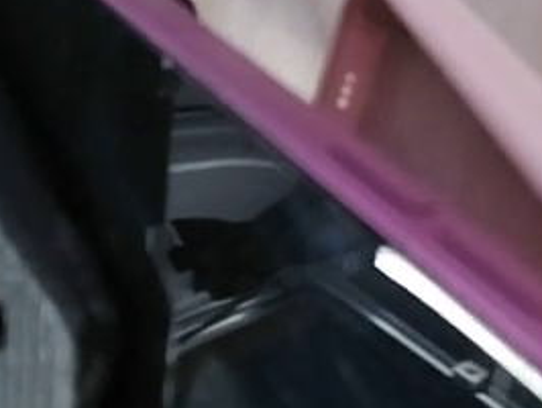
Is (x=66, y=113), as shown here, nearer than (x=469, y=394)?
No

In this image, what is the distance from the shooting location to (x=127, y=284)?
0.11 meters

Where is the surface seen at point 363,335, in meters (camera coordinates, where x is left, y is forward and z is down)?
(-0.007, 0.075, 0.010)

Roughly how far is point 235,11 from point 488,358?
0.871 feet

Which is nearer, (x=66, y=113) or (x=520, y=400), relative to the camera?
(x=520, y=400)

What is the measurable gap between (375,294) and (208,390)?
2.7 cm

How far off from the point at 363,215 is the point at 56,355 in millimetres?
46

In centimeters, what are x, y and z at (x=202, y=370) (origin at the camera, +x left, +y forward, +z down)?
(0.6, 9.6, 1.5)

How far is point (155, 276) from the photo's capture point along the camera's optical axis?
0.10 m

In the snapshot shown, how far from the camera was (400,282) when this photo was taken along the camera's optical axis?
72 millimetres

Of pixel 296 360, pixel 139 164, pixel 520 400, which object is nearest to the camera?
pixel 520 400

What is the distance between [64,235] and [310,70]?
159 mm

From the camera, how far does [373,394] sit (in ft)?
0.24

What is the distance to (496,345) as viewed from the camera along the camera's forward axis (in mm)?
64

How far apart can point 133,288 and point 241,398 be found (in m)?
0.02

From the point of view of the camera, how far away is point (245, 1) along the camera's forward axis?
0.31m

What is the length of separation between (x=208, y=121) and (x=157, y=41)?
0.50 inches

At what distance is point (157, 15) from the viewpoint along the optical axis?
0.11 metres

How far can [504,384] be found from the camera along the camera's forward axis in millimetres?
64

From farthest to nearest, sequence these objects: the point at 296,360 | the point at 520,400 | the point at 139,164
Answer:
the point at 139,164 > the point at 296,360 > the point at 520,400

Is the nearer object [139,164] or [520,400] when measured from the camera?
[520,400]

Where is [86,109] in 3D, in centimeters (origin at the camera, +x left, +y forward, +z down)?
(2.0, 11.3, -1.0)

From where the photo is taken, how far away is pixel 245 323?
0.293ft
